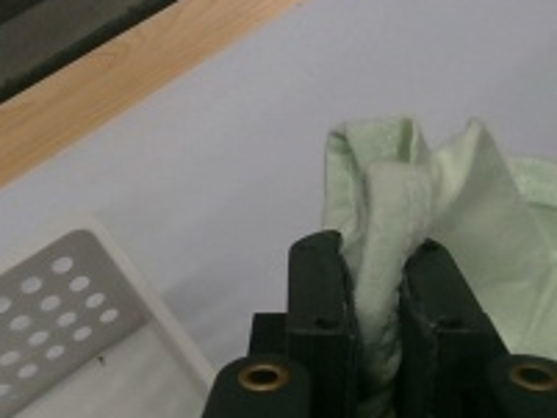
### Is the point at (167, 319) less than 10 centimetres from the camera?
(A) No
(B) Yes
(A)

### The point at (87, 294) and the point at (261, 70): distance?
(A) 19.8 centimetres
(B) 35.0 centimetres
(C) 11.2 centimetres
(A)

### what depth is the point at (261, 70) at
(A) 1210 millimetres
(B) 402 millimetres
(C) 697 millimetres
(B)

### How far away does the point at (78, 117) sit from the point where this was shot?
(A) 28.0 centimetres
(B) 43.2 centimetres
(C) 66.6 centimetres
(B)

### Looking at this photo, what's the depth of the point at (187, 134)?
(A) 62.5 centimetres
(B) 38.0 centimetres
(B)

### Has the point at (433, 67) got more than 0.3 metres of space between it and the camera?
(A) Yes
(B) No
(A)

